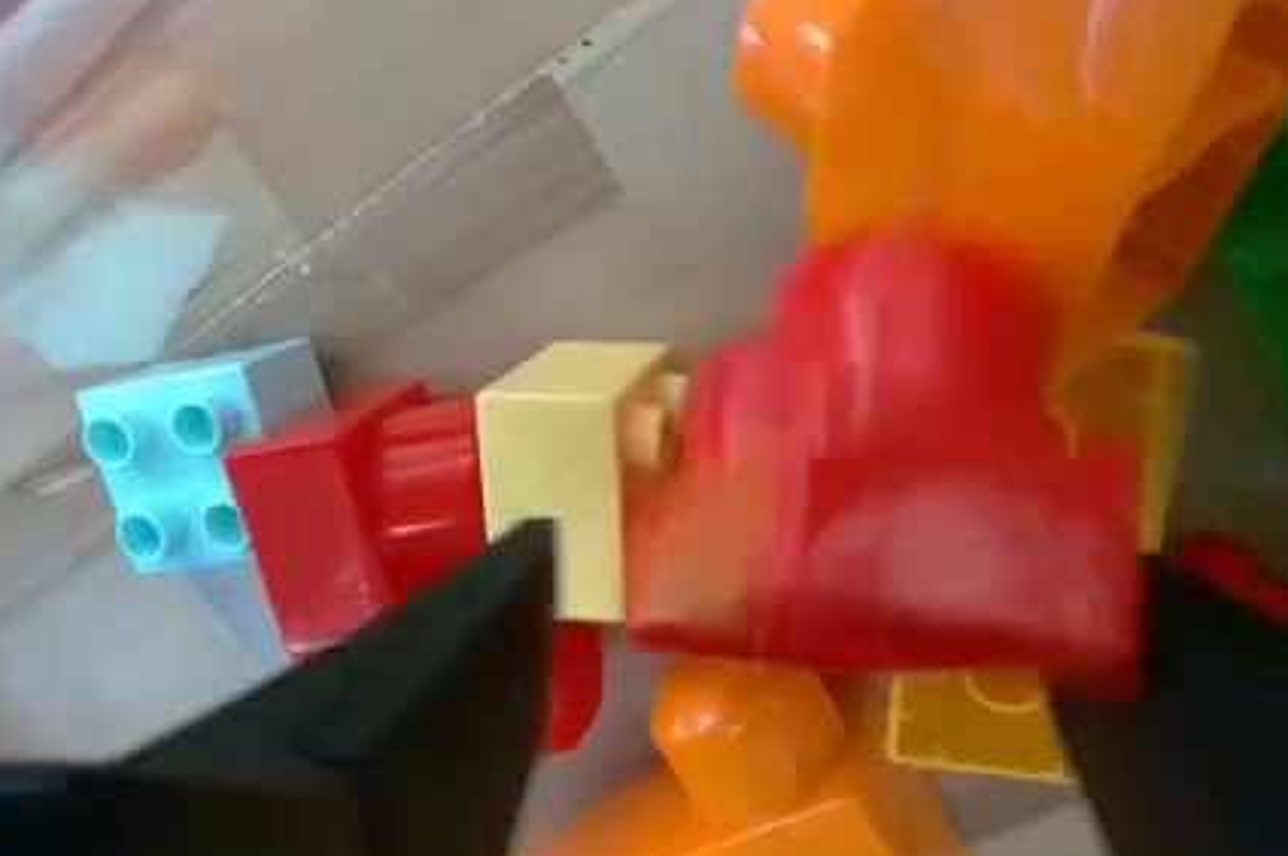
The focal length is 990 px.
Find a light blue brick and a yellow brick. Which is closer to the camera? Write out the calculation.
Light blue brick: pixel (168, 417), depth: about 15.3 cm
Yellow brick: pixel (581, 408), depth: about 12.9 cm
Comparison: 12.9 < 15.3
Closer: yellow brick
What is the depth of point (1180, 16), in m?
0.073
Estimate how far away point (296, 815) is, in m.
0.052
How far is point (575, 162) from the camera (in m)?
0.155
